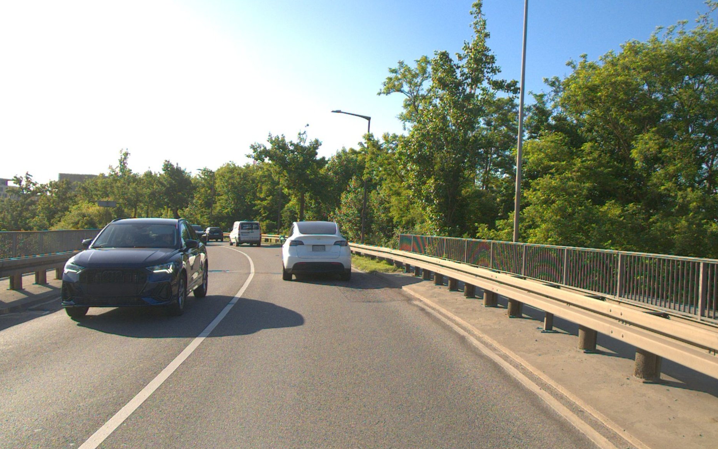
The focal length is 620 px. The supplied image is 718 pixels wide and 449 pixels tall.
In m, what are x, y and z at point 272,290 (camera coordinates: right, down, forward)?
(-2.05, 1.48, 14.78)

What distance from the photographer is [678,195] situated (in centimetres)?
1700

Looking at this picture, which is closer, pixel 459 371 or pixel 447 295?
pixel 459 371

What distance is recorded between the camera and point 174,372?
6443mm

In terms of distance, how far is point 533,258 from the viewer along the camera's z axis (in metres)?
16.3

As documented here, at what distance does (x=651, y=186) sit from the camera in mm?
17990

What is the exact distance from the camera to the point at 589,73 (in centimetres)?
1897

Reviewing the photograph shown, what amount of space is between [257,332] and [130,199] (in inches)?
2335

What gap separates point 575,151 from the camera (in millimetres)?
21432

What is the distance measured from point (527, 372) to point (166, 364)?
383cm

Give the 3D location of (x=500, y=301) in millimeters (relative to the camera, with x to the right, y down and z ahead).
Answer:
(2616, 1349, 11506)

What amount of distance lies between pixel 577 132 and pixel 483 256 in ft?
23.8

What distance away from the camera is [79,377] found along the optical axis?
6.25m

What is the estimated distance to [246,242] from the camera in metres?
47.1

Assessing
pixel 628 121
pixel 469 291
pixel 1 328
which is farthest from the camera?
pixel 628 121

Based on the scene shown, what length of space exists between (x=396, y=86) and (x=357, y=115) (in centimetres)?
1100

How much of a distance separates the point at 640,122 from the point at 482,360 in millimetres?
17201

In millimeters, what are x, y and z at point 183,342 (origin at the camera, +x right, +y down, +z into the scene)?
(-2244, 1436, 8010)

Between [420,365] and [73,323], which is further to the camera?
[73,323]

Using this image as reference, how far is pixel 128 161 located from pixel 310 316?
232 feet

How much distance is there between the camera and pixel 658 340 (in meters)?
5.20

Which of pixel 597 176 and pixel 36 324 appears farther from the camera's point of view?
pixel 597 176

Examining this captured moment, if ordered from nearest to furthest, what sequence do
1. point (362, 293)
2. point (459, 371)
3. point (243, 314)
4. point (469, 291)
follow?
point (459, 371), point (243, 314), point (469, 291), point (362, 293)
